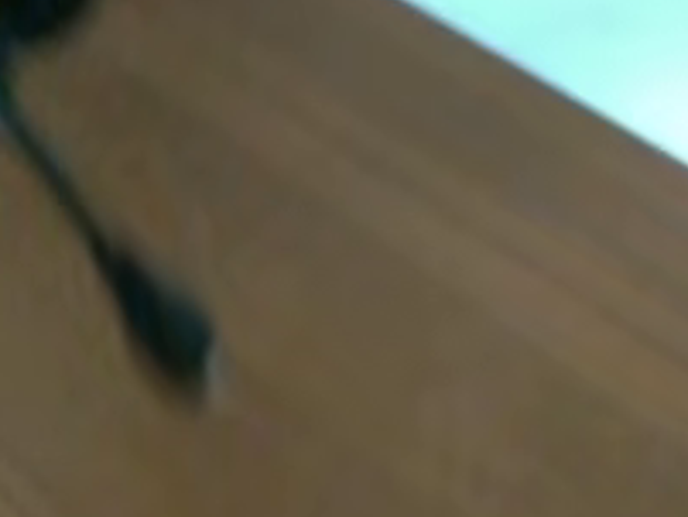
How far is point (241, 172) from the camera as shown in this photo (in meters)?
0.659

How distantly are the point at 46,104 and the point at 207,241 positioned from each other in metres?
0.150

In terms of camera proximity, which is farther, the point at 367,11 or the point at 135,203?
the point at 367,11

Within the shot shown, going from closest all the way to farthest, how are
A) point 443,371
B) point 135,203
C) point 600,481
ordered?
point 600,481
point 443,371
point 135,203

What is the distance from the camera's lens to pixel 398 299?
609 millimetres

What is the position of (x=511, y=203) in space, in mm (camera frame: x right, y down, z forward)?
(94, -29, 644)

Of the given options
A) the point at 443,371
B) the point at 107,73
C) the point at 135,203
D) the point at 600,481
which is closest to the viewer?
the point at 600,481

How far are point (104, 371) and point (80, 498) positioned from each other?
73 millimetres

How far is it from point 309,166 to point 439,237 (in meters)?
0.090

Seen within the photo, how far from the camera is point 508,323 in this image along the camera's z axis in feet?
1.968

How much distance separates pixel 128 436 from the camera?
1.845 ft

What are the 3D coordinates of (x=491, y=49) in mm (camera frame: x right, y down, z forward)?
(88, -125, 705)

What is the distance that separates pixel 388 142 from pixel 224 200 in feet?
0.339

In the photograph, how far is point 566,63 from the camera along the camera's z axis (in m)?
0.662

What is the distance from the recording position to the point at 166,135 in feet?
2.217

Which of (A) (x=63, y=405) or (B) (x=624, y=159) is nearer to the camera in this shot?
(A) (x=63, y=405)

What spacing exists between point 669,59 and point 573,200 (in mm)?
89

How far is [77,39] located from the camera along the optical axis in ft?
2.365

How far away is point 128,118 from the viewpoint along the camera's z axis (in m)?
0.683

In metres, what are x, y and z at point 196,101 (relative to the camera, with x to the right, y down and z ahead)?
(-0.091, -0.095, 0.691)

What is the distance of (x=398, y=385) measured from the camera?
1.899ft

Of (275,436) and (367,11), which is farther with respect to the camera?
(367,11)

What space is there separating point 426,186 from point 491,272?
6.8 cm
